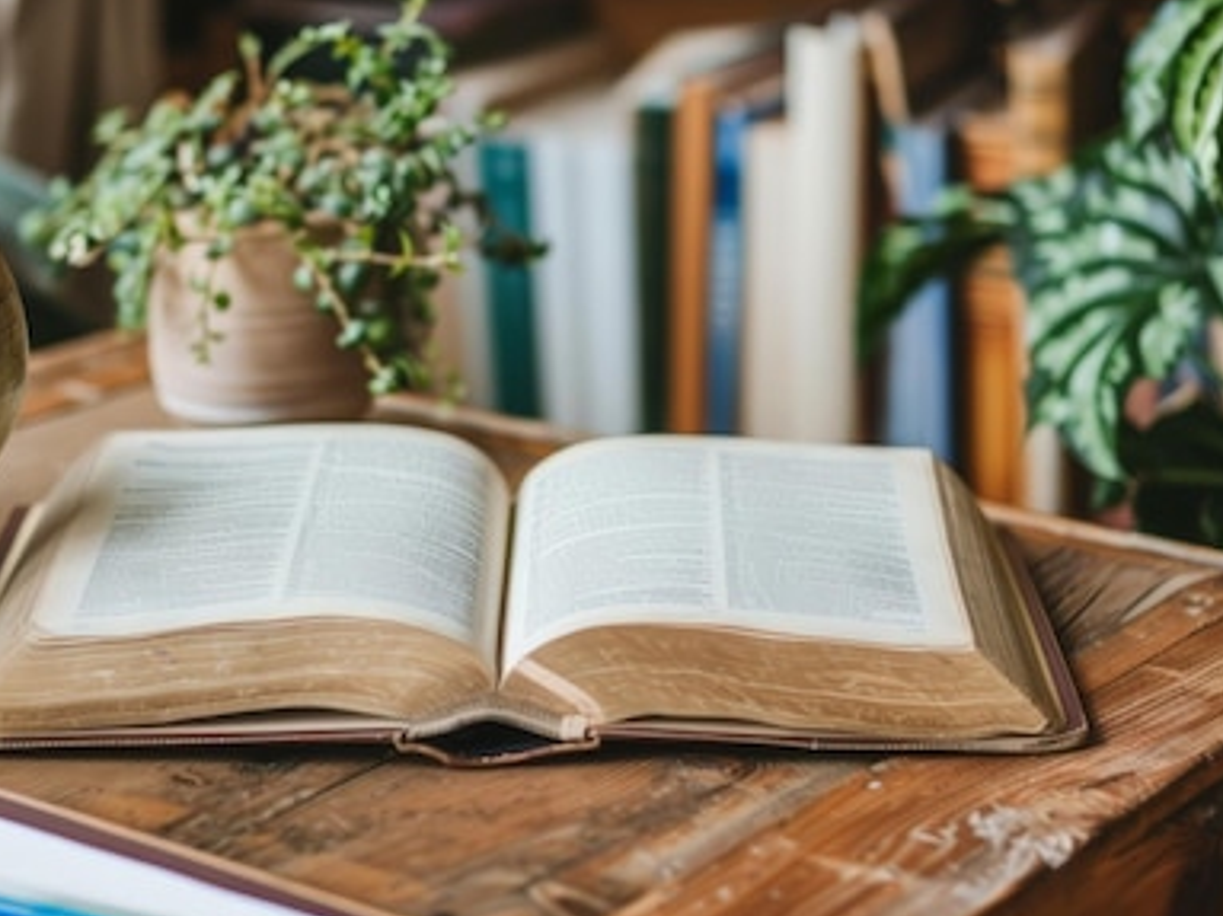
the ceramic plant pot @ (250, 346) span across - 0.09 meters
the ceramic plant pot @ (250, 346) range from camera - 1.48 meters
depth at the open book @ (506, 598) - 1.31 meters
